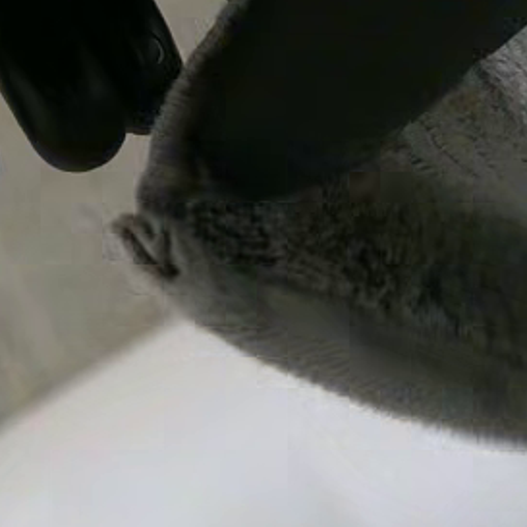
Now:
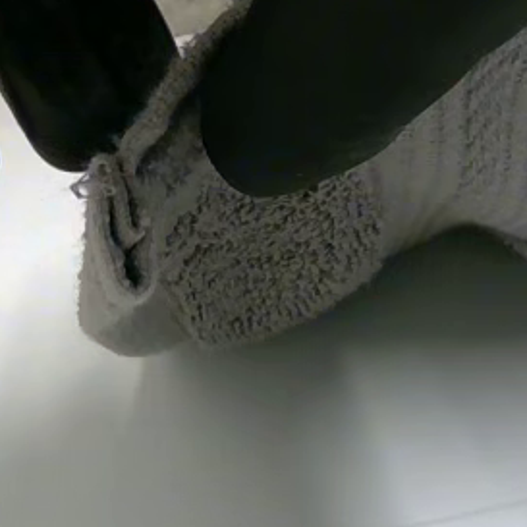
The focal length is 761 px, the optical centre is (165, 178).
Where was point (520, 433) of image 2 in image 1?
out of view
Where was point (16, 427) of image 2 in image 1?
out of view
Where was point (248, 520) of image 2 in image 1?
out of view
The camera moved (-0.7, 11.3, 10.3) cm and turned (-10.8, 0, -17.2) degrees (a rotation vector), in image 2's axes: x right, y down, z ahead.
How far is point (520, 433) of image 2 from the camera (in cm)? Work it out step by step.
In image 1: out of view, so can't triangulate
Estimated depth ≈ 17.5 cm
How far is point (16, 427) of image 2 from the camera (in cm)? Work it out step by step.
In image 1: out of view, so can't triangulate
Estimated depth ≈ 23.3 cm
